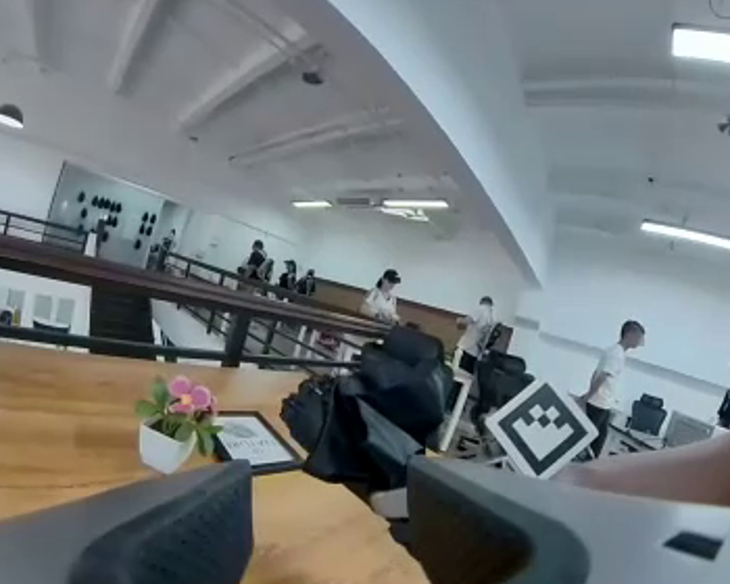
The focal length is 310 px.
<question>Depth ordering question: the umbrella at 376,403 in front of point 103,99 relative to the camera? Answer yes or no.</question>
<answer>Yes</answer>
